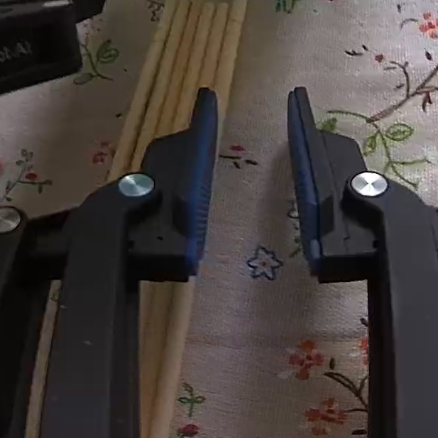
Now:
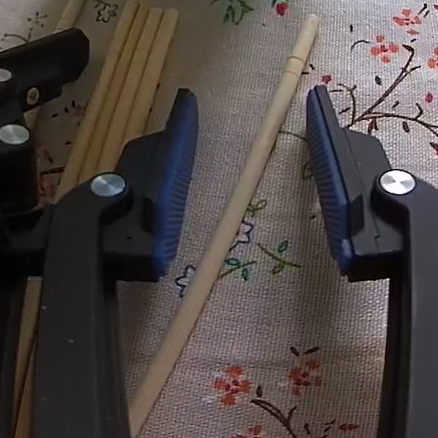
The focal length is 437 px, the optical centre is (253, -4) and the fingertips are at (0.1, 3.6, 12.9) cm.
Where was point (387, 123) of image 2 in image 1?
out of view
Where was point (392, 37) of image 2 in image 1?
out of view
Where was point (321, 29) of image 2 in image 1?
[371, 11]
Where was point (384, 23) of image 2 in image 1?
[429, 0]
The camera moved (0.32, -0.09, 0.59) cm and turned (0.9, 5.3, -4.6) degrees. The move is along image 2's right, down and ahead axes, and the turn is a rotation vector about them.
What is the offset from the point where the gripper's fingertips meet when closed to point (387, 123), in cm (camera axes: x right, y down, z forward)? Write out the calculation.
Match in image 1: out of view, so can't triangulate
Depth ≈ 12.3 cm
Right of the camera ≈ 4.0 cm
Down from the camera ≈ 3.8 cm
Offset = (right, down, depth) - fingertips = (4.0, 3.8, 12.3) - (0.1, 3.6, 12.9) = (3.9, 0.2, -0.6) cm
Would the fingertips close on that exact spot? maybe
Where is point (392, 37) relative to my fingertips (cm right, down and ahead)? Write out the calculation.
Match in image 1: out of view, so can't triangulate
Depth ≈ 14.3 cm
Right of the camera ≈ 4.8 cm
Down from the camera ≈ 1.4 cm
Offset = (right, down, depth) - fingertips = (4.8, 1.4, 14.3) - (0.1, 3.6, 12.9) = (4.7, -2.2, 1.4) cm
Would the fingertips close on that exact spot? no
